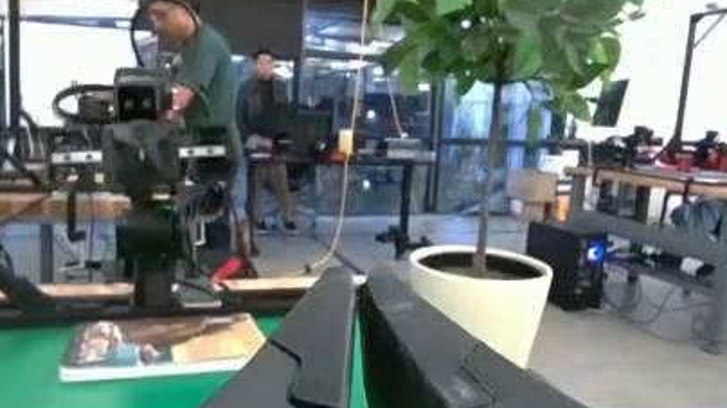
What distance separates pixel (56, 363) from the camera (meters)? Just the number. 0.633
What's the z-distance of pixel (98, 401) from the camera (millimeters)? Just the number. 560
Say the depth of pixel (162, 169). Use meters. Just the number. 0.579
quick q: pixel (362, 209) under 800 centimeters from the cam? yes
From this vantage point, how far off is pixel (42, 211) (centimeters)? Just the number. 179.0
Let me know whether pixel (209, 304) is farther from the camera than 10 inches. yes
